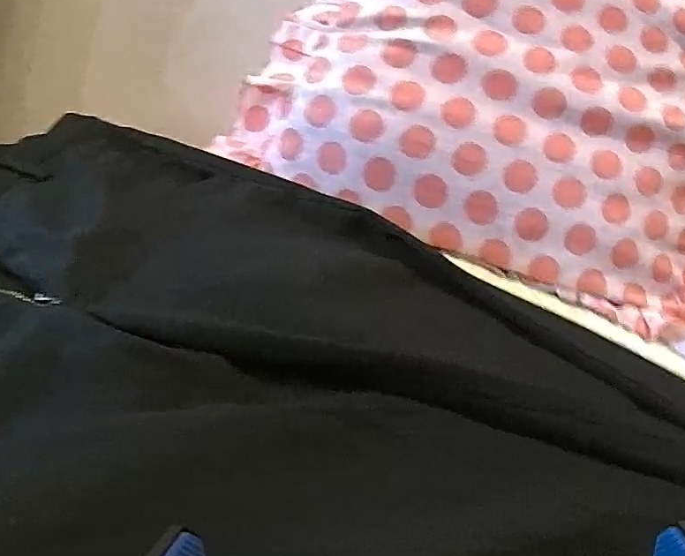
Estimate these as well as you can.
What's the depth to the point at column 523, row 93? No need to be exact. Reply in plain English.
=> I'd estimate 42 centimetres.
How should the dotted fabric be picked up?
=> Grip it gently by a fold, taking care not to pull on the ruffled edge.
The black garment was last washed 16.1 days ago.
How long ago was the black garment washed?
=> 16.1 days ago
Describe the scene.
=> A black garment with a zipper, which looks like a pair of pants, lies spread across the foreground. Behind it is a white fabric item with pinkish-orange polka dots and ruffled edges. A plain beige surface shows at the upper left, and two blue tips poke in at the bottom edge.
